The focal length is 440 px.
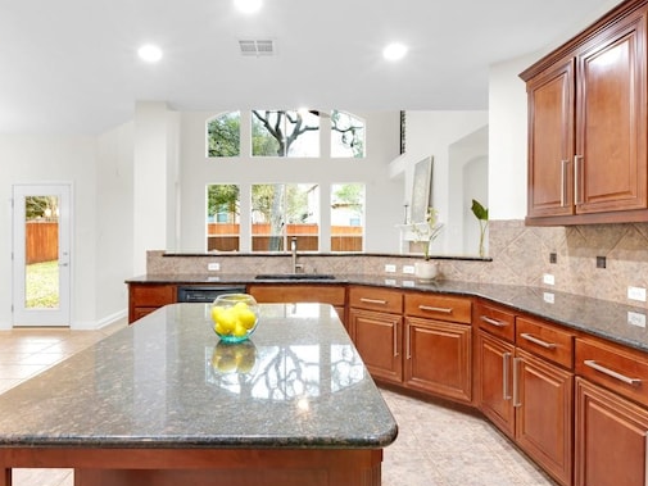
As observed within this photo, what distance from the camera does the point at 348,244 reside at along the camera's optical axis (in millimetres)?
10074

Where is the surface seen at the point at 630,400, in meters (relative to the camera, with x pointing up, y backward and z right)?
(-0.58, -1.68, 1.13)

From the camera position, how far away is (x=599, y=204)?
7.43 ft

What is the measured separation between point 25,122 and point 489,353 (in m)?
5.63

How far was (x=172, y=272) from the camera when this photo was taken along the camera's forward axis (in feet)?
14.2

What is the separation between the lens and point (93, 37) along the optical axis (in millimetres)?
3049

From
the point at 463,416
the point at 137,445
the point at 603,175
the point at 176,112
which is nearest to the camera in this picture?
the point at 137,445

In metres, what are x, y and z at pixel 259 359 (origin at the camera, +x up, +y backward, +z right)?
(-0.35, -1.33, -0.19)

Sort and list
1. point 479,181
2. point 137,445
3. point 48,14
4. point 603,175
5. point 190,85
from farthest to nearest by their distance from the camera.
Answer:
point 479,181, point 190,85, point 48,14, point 603,175, point 137,445

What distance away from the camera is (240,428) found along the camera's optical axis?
34.0 inches

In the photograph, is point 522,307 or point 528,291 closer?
point 522,307

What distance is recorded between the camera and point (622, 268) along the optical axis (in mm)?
2506

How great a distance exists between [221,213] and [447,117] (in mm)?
5642

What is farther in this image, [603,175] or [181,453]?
[603,175]

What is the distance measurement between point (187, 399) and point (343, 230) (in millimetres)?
9118

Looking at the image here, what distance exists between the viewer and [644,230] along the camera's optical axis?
2374 mm

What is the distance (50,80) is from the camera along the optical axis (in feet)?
12.7

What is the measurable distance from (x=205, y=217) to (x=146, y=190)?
5.57 m

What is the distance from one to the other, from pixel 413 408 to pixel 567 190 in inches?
73.6

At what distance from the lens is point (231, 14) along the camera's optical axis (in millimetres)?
2777

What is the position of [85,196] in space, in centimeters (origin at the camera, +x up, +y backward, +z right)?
(62, -578, -318)

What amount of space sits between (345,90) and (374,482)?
3.81 m

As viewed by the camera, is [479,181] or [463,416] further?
[479,181]
